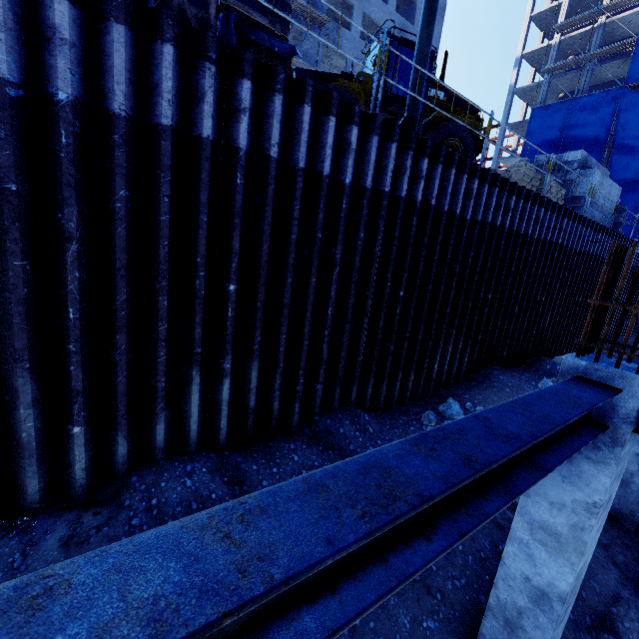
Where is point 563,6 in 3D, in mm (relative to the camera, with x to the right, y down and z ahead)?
(26981, -34595, 35312)

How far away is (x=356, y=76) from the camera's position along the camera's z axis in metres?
9.61

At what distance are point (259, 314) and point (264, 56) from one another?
14.3 feet

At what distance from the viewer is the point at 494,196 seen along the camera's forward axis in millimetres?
8492

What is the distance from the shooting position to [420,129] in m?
10.1

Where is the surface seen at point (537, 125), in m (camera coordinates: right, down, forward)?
(24.65, -21.94, 36.09)

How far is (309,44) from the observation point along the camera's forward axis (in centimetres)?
2817

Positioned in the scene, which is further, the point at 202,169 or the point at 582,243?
the point at 582,243

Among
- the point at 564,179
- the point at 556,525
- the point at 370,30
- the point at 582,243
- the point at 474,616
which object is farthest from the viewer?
the point at 370,30

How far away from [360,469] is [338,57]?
4080 cm

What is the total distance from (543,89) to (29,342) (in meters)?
51.7

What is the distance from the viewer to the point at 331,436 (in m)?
6.56

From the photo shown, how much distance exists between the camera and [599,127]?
31750mm

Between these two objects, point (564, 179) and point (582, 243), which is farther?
point (564, 179)

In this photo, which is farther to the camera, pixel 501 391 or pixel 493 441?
pixel 501 391

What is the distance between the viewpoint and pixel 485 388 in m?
9.80

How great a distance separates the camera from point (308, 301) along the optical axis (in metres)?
5.92

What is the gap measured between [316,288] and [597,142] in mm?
41668

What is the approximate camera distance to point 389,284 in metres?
7.04

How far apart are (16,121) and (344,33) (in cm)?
3656

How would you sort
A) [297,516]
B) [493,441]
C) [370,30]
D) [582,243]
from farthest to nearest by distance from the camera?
1. [370,30]
2. [582,243]
3. [493,441]
4. [297,516]

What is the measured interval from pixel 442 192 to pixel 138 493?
820 cm

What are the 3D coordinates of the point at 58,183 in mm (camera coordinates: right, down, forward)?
(-2950, -1540, 3609)
